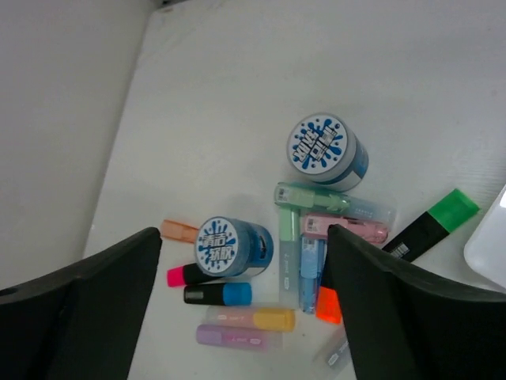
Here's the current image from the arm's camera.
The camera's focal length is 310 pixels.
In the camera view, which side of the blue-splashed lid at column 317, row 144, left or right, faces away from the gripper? right
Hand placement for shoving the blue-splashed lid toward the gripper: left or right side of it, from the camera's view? right
